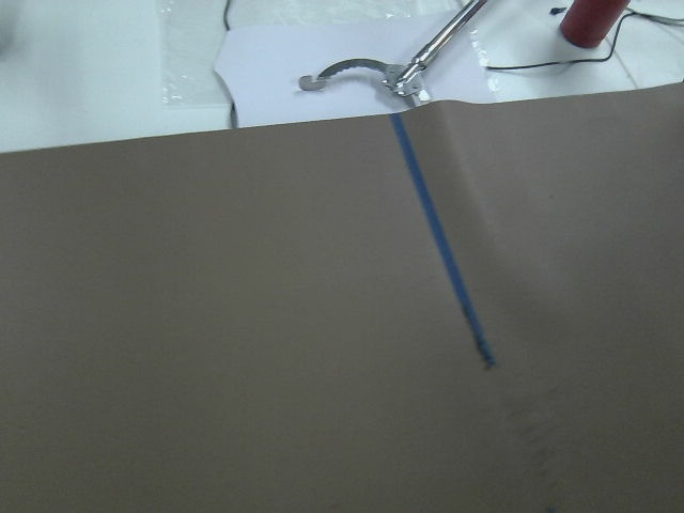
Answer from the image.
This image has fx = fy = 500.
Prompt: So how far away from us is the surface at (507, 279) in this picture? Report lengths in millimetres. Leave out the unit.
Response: 421

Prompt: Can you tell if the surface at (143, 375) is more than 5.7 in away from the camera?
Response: Yes.

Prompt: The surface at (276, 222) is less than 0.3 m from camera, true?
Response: No.

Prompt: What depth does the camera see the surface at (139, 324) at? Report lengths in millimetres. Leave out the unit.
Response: 370

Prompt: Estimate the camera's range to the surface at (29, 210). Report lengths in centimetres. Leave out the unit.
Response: 39.8

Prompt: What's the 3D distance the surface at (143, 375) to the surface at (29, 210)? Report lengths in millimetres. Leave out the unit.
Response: 170

